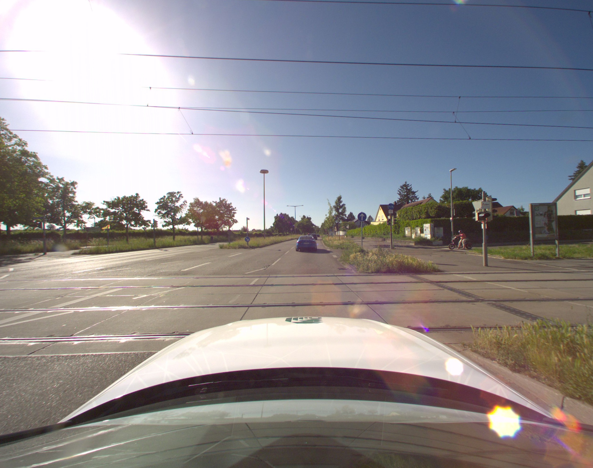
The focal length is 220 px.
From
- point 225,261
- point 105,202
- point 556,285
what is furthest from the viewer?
point 105,202

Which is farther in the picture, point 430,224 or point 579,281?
point 430,224

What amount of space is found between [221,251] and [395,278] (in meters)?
16.6

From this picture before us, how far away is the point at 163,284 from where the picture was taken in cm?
730

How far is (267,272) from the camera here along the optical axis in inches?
365

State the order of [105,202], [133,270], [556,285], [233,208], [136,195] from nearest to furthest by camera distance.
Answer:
[556,285]
[133,270]
[105,202]
[136,195]
[233,208]

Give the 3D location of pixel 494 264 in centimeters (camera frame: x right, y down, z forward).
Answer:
(929, 152, 1062)

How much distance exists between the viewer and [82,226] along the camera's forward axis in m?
39.9

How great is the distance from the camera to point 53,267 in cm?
1167

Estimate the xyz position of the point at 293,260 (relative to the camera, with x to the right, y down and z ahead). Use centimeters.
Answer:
(-44, 165, 1330)

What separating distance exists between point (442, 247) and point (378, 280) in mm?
16278

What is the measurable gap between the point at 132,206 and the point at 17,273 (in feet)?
119

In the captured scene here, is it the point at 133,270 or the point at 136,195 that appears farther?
the point at 136,195

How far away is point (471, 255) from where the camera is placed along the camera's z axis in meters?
14.1

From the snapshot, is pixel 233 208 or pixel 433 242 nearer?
pixel 433 242

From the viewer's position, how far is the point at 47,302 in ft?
17.6

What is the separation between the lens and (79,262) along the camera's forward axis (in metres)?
13.7

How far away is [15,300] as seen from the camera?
18.2 ft

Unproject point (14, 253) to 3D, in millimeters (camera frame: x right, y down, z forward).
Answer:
(-25691, 1864, 19898)

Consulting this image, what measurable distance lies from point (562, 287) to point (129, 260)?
2028 cm

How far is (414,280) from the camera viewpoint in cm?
740

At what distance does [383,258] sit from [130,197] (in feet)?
149

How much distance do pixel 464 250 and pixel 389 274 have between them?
12.8 meters
